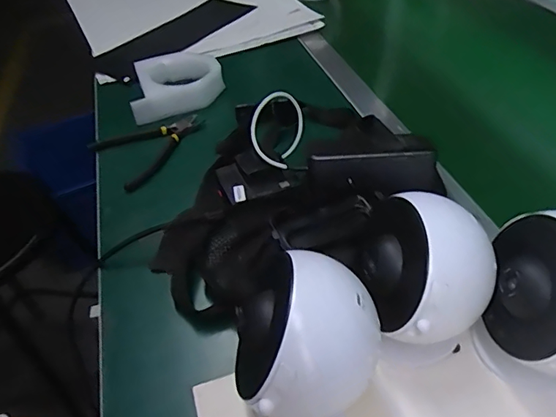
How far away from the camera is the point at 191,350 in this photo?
0.425 meters

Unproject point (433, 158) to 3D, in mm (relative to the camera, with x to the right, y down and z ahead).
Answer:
(152, -49, 471)

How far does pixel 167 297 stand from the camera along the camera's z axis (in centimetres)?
46.1

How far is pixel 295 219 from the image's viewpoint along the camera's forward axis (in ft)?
1.516

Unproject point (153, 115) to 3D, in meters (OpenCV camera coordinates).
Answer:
(-0.175, -0.131, 0.674)

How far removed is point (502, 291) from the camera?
33.1 centimetres

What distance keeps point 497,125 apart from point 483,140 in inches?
4.16

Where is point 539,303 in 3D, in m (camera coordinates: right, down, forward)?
(0.167, 0.061, 0.309)

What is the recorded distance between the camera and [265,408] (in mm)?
284

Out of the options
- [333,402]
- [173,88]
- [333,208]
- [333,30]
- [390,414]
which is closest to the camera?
[333,402]

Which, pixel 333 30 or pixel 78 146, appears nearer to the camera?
pixel 78 146

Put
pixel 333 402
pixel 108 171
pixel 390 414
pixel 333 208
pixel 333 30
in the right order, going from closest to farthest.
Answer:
pixel 333 402 < pixel 390 414 < pixel 333 208 < pixel 108 171 < pixel 333 30

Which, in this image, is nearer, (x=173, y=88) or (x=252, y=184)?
(x=252, y=184)

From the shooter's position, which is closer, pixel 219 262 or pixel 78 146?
pixel 219 262

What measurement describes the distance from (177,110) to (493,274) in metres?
0.495

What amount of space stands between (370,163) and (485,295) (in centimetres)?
18.5

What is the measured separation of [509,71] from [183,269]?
205.0 centimetres

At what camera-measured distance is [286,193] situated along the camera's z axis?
0.490m

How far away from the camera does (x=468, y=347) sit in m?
0.379

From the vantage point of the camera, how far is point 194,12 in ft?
3.282

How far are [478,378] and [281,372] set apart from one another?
0.173 m

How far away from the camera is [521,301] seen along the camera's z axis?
32.0 centimetres

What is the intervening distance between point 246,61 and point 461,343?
1.886 ft
